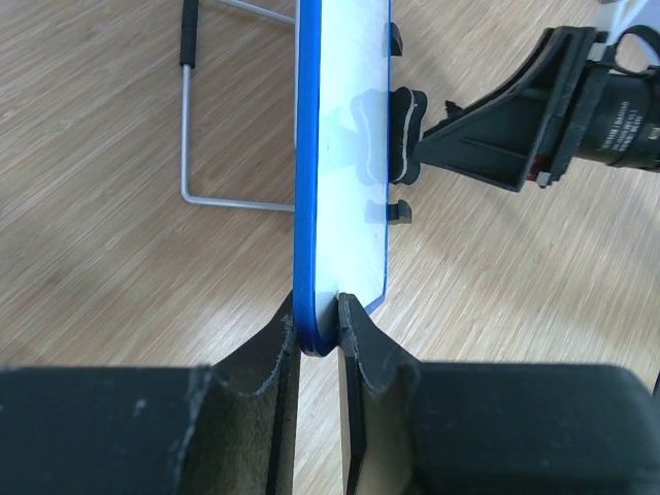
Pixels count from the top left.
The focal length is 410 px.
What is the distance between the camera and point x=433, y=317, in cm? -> 34.9
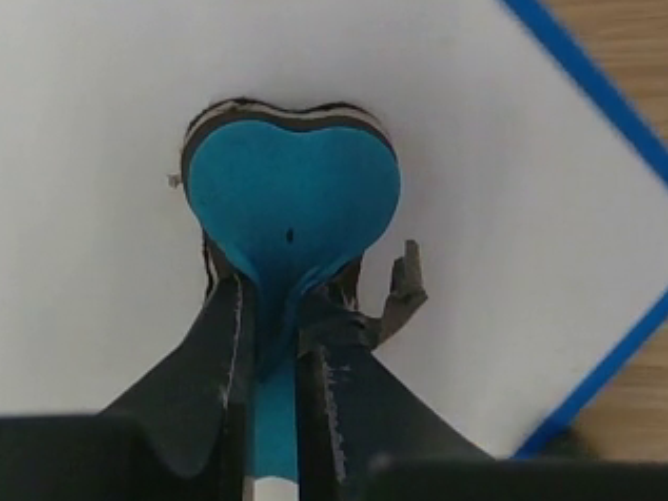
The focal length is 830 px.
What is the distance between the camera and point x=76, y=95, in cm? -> 13.4
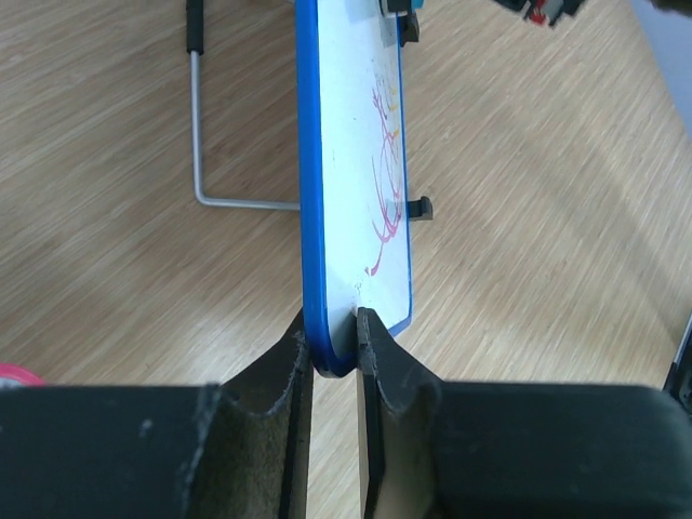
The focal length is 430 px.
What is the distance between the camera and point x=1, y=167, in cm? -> 21.0
